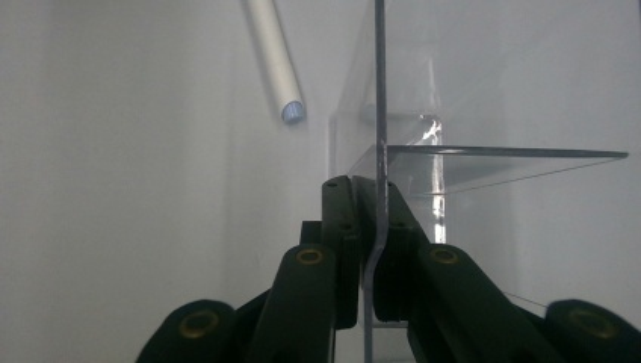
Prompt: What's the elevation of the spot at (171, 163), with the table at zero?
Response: 0.0 cm

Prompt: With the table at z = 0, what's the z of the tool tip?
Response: 5.6 cm

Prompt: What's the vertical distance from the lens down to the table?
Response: 16.7 cm

